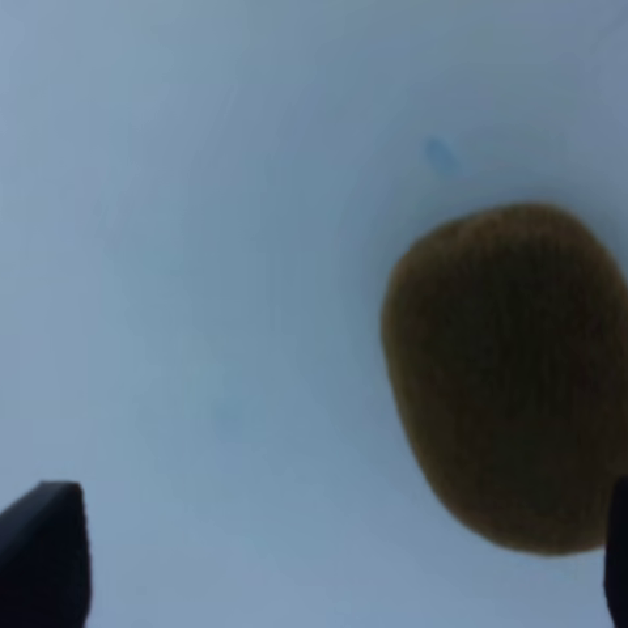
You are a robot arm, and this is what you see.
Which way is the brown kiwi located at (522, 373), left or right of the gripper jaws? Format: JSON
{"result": "right"}
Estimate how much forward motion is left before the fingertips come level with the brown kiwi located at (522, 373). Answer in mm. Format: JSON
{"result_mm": 76}
